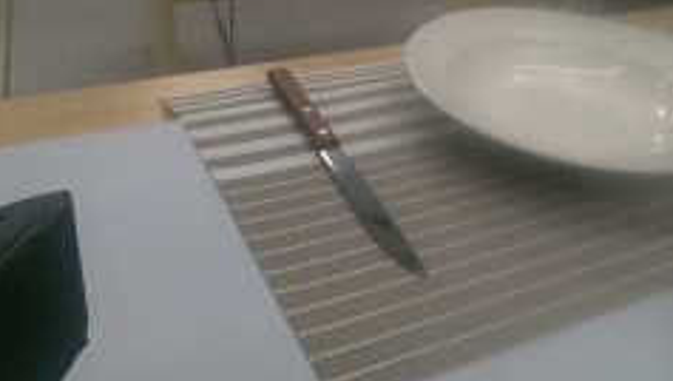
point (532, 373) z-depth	247mm.
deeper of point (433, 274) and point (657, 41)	Point (657, 41).
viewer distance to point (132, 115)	425mm.
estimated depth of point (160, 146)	358mm.
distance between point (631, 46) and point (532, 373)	297mm.
